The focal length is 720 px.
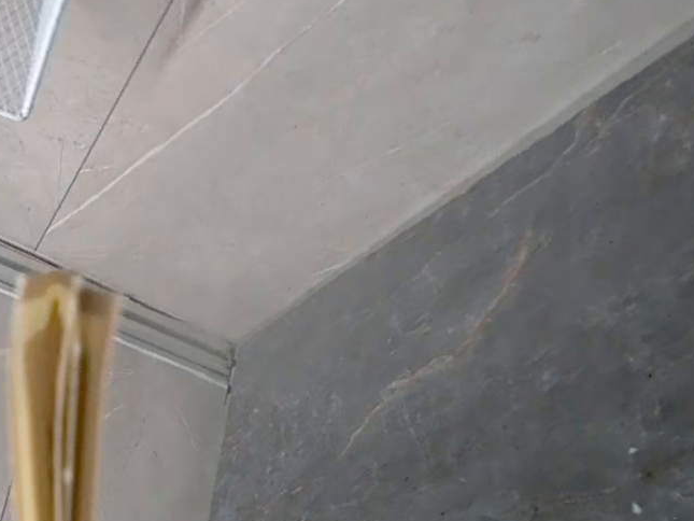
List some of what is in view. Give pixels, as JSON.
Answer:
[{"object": "tan folded sheet", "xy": [55, 511]}]

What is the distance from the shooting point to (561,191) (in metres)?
0.478

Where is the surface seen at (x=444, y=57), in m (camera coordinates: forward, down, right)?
(0.507, -0.110, 0.047)

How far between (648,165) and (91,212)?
1.369 ft

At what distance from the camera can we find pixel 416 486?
1.510ft

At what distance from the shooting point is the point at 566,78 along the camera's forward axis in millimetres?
509

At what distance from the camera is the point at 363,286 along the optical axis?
0.604 metres

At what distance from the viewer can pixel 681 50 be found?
457 millimetres

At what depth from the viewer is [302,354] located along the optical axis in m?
0.642

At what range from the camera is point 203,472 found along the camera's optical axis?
76.6 cm

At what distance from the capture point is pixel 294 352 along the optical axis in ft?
2.151

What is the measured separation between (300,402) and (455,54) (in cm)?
25.8

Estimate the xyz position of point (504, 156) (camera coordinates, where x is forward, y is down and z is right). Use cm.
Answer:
(53.5, -5.7, 8.5)

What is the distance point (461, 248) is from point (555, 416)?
14.4 cm
